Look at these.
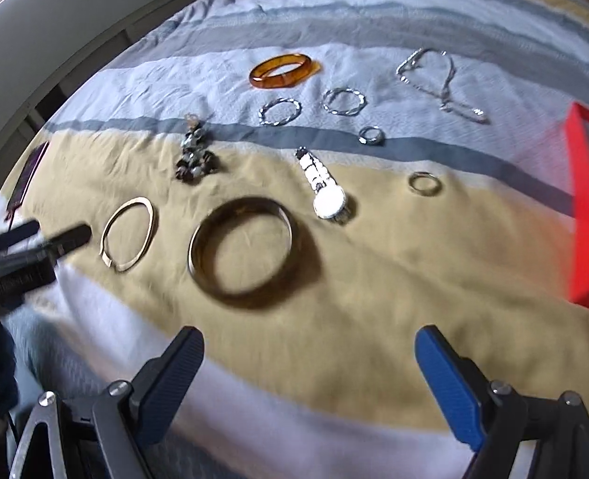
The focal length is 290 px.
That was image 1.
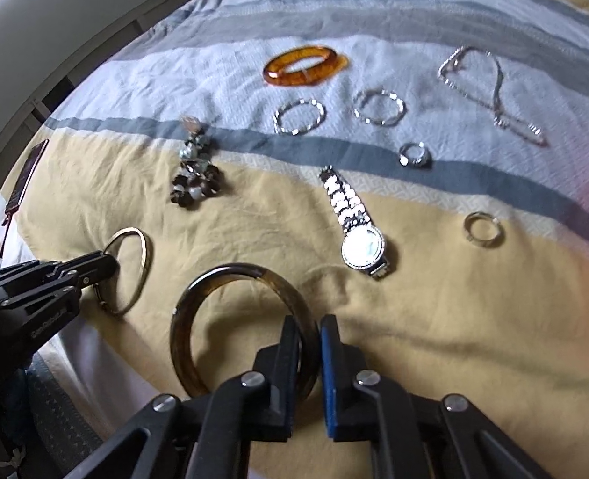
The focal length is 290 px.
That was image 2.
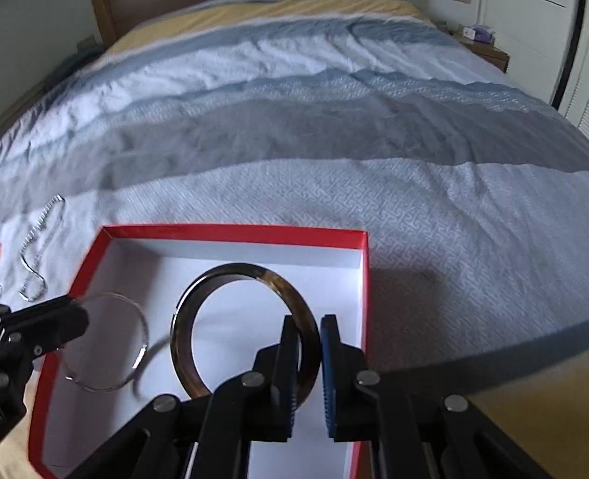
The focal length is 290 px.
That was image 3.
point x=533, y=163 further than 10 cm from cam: yes
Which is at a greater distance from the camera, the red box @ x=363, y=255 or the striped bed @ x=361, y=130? the striped bed
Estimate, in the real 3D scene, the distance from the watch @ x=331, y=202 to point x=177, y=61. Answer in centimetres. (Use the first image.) 43.5 cm
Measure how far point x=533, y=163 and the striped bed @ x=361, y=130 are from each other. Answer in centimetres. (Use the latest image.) 21.3 cm
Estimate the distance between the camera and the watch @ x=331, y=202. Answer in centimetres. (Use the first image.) 18.7 cm
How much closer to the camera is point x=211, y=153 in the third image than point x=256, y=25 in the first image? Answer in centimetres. 15.8 cm
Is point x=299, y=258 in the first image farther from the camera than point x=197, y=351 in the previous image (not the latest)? yes
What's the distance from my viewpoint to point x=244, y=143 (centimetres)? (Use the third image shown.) 28.8 cm
